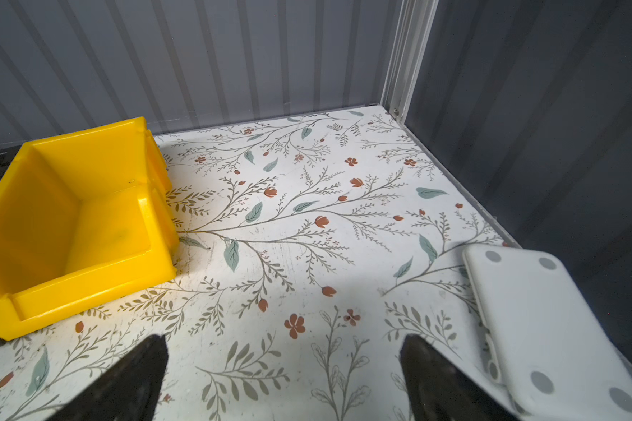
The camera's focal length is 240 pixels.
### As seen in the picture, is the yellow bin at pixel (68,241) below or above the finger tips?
above

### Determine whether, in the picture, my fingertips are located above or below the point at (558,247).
below

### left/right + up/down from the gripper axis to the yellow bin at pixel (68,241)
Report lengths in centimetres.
left: 22.8 centimetres; down: 5.0 centimetres

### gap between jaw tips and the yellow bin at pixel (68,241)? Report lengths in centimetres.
~27.5 centimetres

